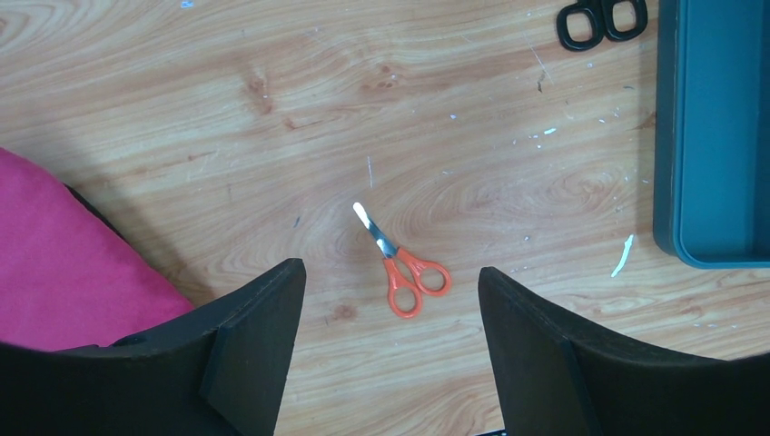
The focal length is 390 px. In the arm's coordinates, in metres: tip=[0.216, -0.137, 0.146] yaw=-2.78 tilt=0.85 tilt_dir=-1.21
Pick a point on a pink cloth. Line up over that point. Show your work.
Pink cloth: pixel (83, 294)
Going straight down, the gripper lands at: (392, 244)
Gap right in the image ~ -0.189 m
Gap up in the image ~ -0.031 m
Image right, in the arm's axes = (cos(yaw), sin(yaw)) = (cos(-2.78), sin(-2.78)) = (-0.935, -0.354)
Image up, in the arm's axes = (-sin(yaw), cos(yaw)) = (0.354, -0.935)
Move = gap right * image right + gap up * image up = -0.189 * (-0.935, -0.354) + (-0.031) * (0.354, -0.935) = (0.166, 0.096) m
Target = tip + move = (0.216, -0.137) + (0.166, 0.096) = (0.382, -0.041) m
Length of the move = sqrt(0.166**2 + 0.096**2) = 0.192 m
Lined up already (within 0.02 m)? 0.192 >= 0.02, so no
